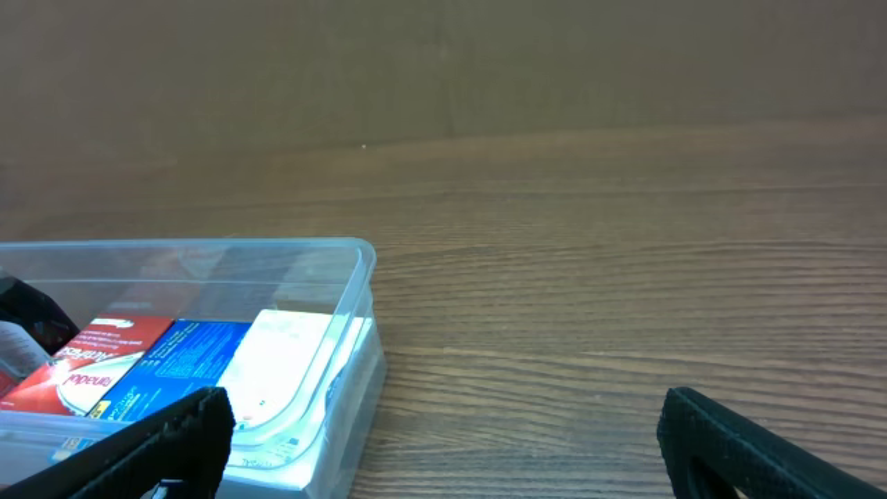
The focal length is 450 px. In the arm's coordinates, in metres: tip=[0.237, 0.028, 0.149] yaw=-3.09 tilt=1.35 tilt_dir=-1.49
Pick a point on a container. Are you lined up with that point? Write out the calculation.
Container: at (201, 279)
Spot straight below the gripper: below the picture
Gap right in the picture ≈ -0.179 m
Gap up in the picture ≈ 0.178 m
Picture right, in the arm's axes = (cos(yaw), sin(yaw)) = (cos(-3.09), sin(-3.09)) = (-0.999, -0.052)
Picture up, in the arm's axes = (-sin(yaw), cos(yaw)) = (0.052, -0.999)
Move = gap right * picture right + gap up * picture up = -0.179 * (-0.999, -0.052) + 0.178 * (0.052, -0.999) = (0.188, -0.169) m
Goal = tip + move = (0.237, 0.028) + (0.188, -0.169) = (0.425, -0.141) m
Length of the move = sqrt(0.188^2 + (-0.169)^2) = 0.253 m
Lined up (within 0.02 m)? 0.253 >= 0.02, so no
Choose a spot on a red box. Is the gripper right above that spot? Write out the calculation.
Red box: at (69, 383)
Spot straight below the gripper: below the picture
Gap right in the picture ≈ -0.266 m
Gap up in the picture ≈ 0.126 m
Picture right, in the arm's axes = (cos(yaw), sin(yaw)) = (cos(-3.09), sin(-3.09)) = (-0.999, -0.052)
Picture up, in the arm's axes = (-sin(yaw), cos(yaw)) = (0.052, -0.999)
Move = gap right * picture right + gap up * picture up = -0.266 * (-0.999, -0.052) + 0.126 * (0.052, -0.999) = (0.272, -0.112) m
Goal = tip + move = (0.237, 0.028) + (0.272, -0.112) = (0.509, -0.084) m
Length of the move = sqrt(0.272^2 + (-0.112)^2) = 0.294 m
Lined up (within 0.02 m)? 0.294 >= 0.02, so no
